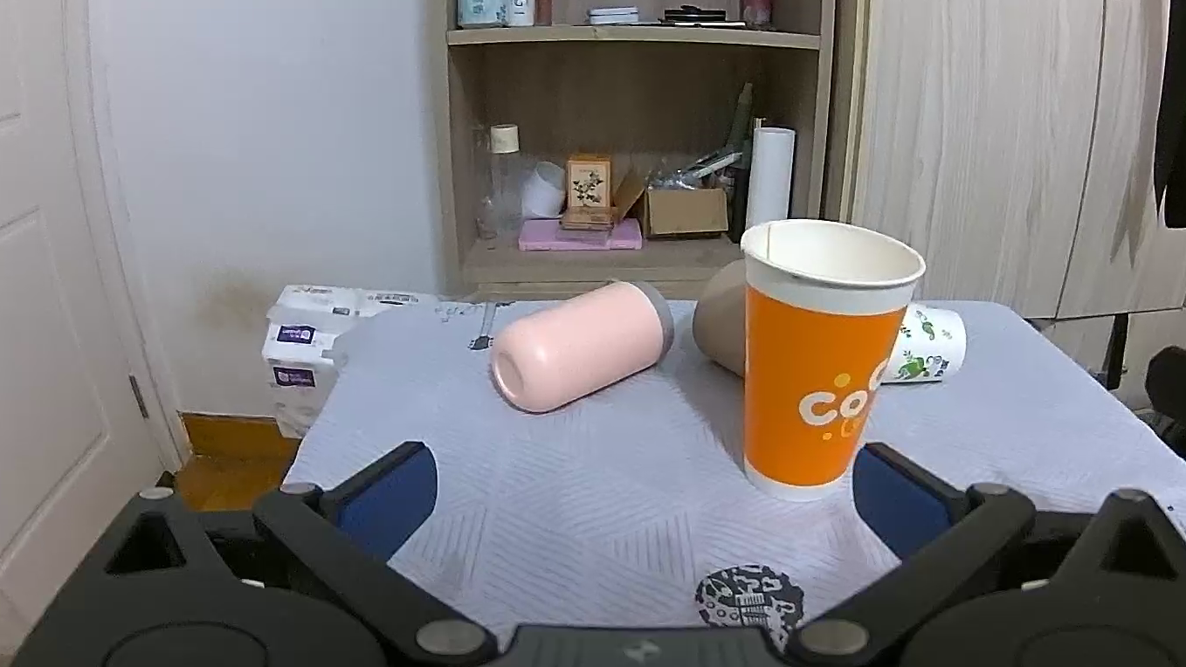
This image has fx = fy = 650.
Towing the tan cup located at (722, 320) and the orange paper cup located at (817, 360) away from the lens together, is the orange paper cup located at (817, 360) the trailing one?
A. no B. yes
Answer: B
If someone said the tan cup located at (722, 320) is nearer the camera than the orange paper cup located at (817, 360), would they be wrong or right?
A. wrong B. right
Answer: A
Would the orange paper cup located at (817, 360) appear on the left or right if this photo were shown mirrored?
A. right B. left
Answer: B
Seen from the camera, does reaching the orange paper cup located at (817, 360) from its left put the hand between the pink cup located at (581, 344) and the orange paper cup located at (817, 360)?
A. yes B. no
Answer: A
